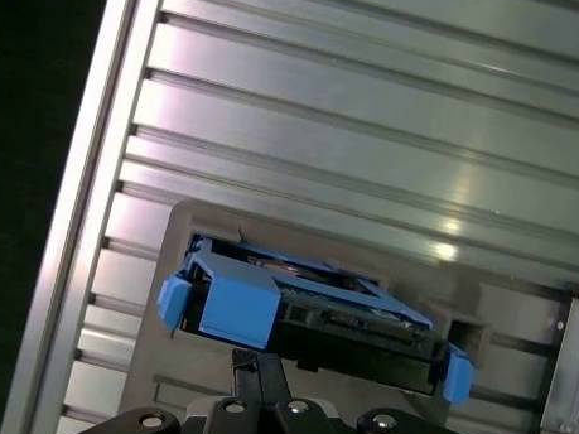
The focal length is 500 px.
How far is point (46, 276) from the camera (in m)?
0.340
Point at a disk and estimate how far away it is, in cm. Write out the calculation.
Location: (309, 312)
Endpoints: (167, 276), (468, 359)
Size in pixels = sqrt((468 - 167)^2 + (359 - 276)^2) = 312 px
Real size ≈ 11.4 cm
Distance from the camera = focal length * real size / size in pixels = 500 * 11.4 / 312 = 18.3 cm
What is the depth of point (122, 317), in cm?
34.1
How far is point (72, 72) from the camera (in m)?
1.154
